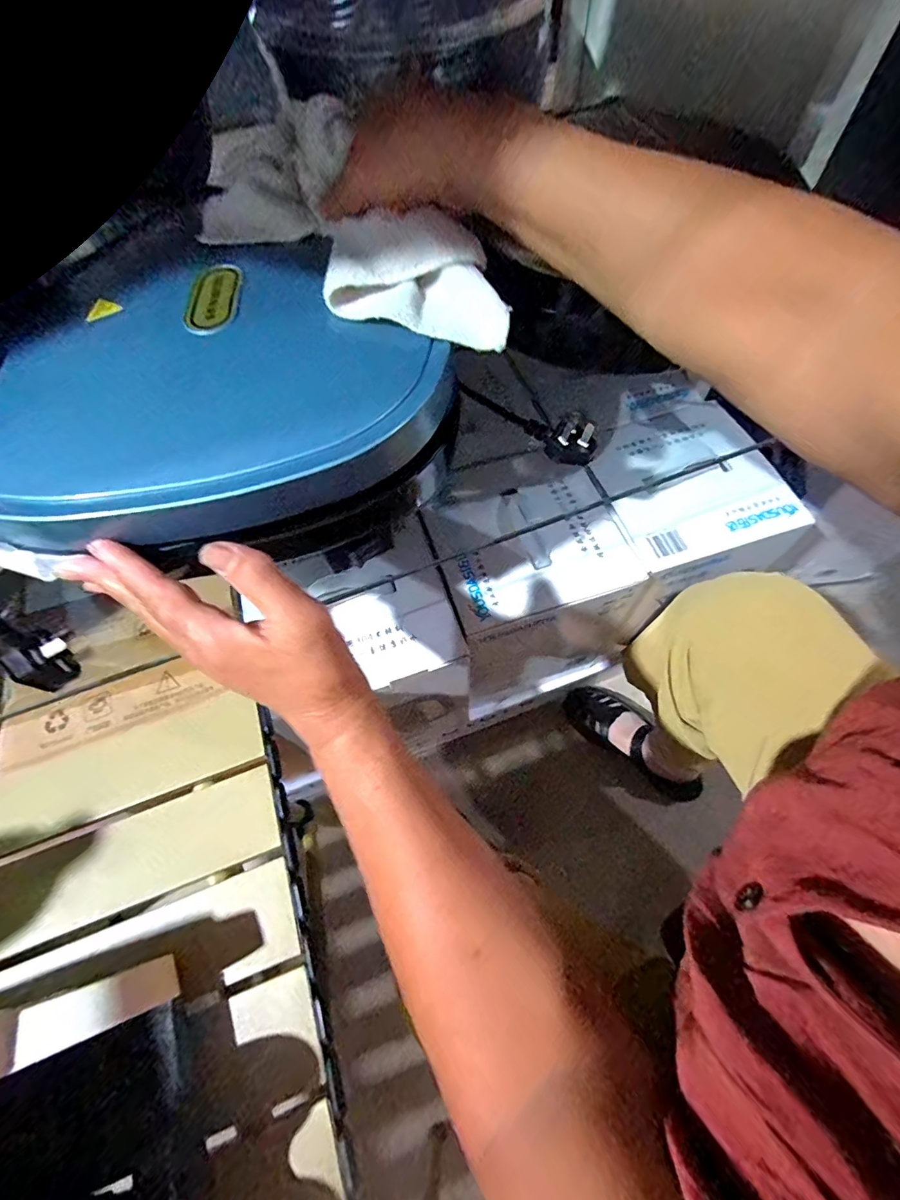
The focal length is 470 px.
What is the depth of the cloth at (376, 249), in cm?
29.6
